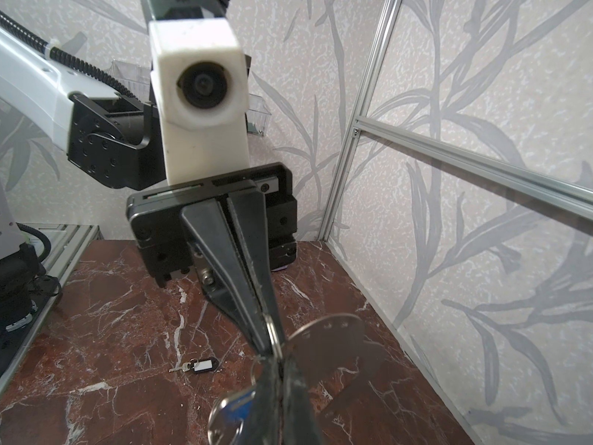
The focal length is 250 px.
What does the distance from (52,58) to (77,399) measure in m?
0.41

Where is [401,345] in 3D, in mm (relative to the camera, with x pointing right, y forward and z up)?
(236, 586, -262)

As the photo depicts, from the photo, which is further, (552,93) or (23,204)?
(23,204)

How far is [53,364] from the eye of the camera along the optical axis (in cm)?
36.7

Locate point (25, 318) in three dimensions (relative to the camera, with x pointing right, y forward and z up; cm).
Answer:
(-47.2, 39.6, -15.6)

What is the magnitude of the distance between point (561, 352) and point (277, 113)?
0.72m

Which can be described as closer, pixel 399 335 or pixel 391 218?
pixel 399 335

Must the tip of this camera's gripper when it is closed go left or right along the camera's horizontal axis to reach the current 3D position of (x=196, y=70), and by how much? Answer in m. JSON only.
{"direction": "left", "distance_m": 0.030}

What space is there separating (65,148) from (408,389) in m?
0.62

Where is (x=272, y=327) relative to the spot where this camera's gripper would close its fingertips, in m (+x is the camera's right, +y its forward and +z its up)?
(-0.002, 0.008, 0.011)

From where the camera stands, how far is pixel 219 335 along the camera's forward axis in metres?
0.49

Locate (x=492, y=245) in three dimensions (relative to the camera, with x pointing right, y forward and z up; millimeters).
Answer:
(345, 473, -38)

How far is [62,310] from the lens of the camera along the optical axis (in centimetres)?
44.5

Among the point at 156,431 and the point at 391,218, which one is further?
the point at 391,218

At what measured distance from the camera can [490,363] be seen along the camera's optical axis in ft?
1.53

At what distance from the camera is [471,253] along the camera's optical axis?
504 mm

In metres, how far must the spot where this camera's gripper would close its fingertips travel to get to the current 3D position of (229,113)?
0.10

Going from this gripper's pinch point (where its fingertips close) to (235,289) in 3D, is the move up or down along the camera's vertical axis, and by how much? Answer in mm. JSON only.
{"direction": "up", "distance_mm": 24}

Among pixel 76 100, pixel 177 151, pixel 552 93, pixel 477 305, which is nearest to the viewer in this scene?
pixel 177 151

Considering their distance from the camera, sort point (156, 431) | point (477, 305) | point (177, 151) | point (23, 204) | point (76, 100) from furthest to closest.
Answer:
point (23, 204)
point (477, 305)
point (156, 431)
point (76, 100)
point (177, 151)

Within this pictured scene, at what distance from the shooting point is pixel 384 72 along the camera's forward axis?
28.09 inches

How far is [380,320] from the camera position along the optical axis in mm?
637

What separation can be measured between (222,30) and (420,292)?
2.073 feet

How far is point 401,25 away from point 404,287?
623mm

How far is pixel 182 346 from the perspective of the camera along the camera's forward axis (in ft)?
1.48

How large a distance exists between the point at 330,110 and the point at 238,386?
0.70 meters

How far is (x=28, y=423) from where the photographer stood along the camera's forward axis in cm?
30.4
